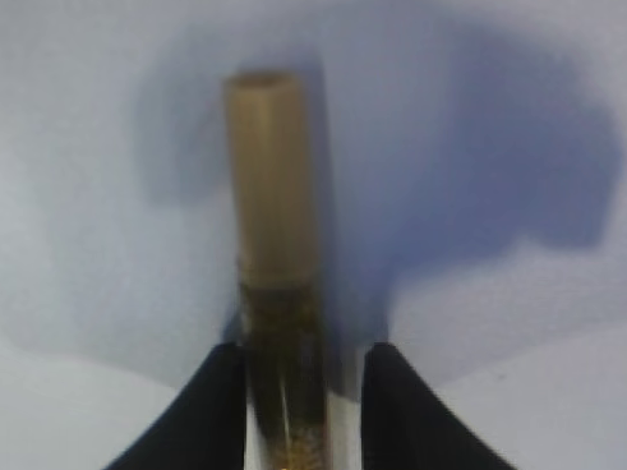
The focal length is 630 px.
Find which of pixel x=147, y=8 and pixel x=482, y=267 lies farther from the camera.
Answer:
Pixel x=482, y=267
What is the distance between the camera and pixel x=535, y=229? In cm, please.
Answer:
11.0 cm
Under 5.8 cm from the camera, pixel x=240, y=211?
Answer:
Nope
